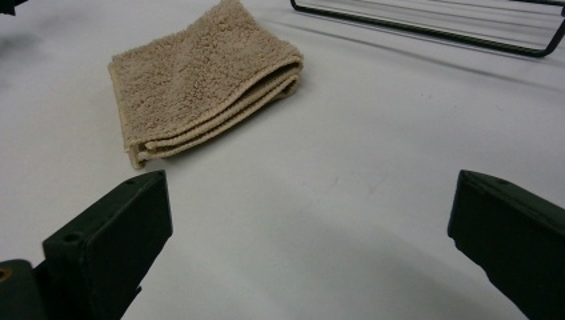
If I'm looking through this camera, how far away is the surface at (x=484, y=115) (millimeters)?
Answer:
about 158 millimeters
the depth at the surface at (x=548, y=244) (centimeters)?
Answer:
about 6.2 centimeters
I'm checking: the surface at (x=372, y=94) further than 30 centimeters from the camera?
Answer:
no
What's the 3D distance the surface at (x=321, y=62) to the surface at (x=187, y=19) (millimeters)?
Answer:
about 180 millimeters
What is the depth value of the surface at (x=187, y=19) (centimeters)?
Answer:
about 31.0 centimeters
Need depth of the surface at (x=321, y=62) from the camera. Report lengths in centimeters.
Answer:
about 21.6 centimeters
